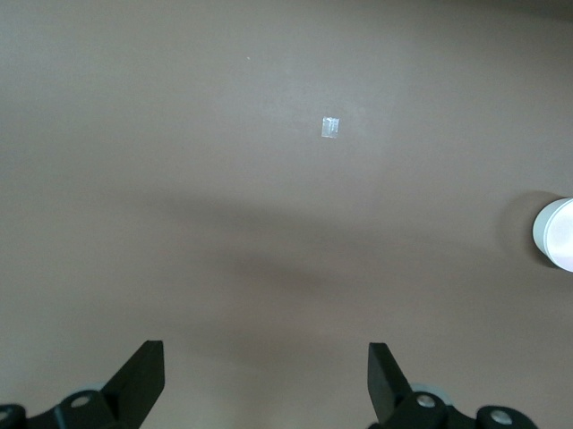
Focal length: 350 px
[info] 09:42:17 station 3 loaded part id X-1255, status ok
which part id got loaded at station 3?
X-1255

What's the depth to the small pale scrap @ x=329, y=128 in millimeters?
540 mm.

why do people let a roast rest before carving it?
so the juices stay in the meat

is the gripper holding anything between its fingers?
no, there's nothing between the fingers.

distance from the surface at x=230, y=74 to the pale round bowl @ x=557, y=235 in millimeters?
555 mm.

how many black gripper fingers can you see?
two

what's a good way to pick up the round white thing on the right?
grip it gently by the rim or sides

